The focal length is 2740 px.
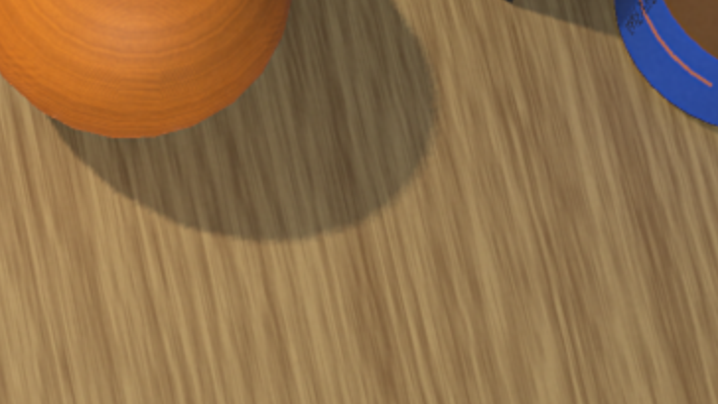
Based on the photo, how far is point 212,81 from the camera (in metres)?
0.605

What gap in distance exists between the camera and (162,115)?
609 mm

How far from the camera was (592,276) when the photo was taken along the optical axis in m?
0.655

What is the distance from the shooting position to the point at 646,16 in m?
0.648
